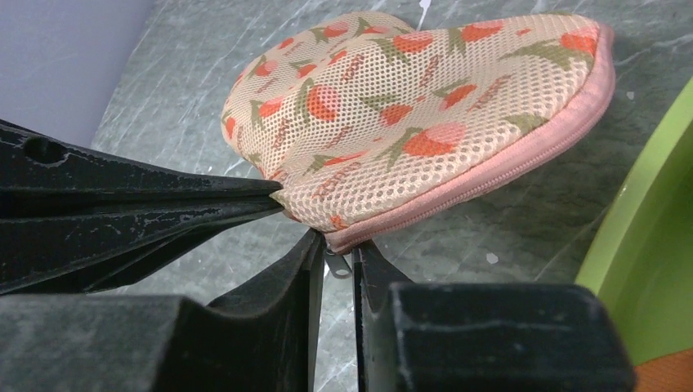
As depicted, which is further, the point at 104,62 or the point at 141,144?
the point at 104,62

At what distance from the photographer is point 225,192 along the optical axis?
132 millimetres

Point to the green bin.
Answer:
(646, 245)

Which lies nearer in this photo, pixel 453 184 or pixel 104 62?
pixel 453 184

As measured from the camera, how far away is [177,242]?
152 mm

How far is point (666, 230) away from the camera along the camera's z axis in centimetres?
17.6

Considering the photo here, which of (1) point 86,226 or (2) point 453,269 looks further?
(2) point 453,269

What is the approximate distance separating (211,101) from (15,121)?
1.047 feet

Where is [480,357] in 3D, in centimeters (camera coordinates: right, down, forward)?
(1.1, 1.4, 3.0)

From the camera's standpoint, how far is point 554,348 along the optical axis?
0.099 ft

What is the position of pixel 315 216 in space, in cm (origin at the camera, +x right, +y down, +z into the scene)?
(-1.4, 0.8, 12.9)

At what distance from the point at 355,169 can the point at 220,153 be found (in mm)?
303

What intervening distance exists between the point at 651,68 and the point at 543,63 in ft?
0.460

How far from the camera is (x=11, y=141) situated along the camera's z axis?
9.3 centimetres

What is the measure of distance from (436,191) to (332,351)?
20.1 cm

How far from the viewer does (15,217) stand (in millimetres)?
95

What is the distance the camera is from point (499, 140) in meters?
0.112

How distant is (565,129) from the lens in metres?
0.112
